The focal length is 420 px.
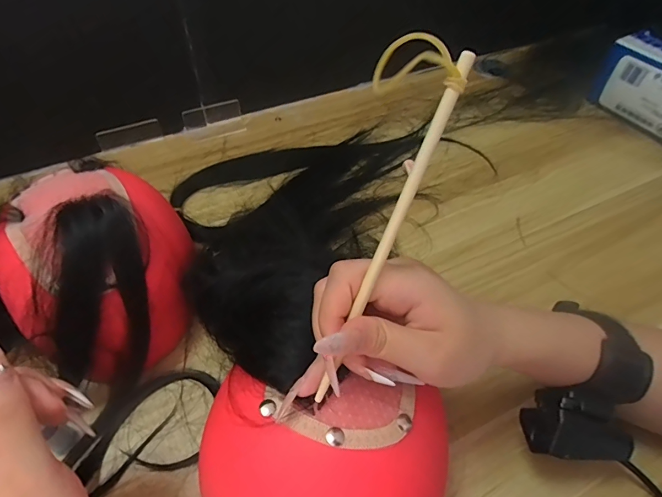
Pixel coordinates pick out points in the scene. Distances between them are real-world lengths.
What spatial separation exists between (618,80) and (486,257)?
34.3 cm

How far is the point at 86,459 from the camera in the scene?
12.04 inches

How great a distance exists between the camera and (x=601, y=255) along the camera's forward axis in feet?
1.531

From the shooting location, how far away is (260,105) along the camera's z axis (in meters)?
0.939

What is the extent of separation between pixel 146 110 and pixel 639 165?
655 millimetres

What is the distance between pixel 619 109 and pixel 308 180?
45.3 cm

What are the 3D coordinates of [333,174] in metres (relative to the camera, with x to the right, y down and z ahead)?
(0.002, -0.095, 0.533)

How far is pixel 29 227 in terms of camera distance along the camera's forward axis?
29.7 centimetres

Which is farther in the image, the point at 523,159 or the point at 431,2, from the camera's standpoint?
the point at 431,2

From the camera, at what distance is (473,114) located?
627mm

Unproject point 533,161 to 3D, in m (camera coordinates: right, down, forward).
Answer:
(0.265, -0.114, 0.570)

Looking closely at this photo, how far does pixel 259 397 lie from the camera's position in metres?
0.235

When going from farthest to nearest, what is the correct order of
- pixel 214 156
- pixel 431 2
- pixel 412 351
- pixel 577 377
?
pixel 431 2 → pixel 214 156 → pixel 577 377 → pixel 412 351

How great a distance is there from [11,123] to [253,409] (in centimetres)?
55.1

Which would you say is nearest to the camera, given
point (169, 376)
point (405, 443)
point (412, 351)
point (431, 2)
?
point (412, 351)

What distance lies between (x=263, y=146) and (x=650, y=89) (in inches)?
19.93

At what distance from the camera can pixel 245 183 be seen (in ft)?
1.647

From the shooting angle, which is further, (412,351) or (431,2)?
(431,2)

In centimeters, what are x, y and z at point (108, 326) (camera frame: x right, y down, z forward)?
(-17.1, 6.0, 30.9)

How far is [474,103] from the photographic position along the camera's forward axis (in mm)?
639

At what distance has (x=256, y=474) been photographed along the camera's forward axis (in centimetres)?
22.6

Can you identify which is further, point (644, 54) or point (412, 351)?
point (644, 54)

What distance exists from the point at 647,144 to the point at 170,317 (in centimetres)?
63.9
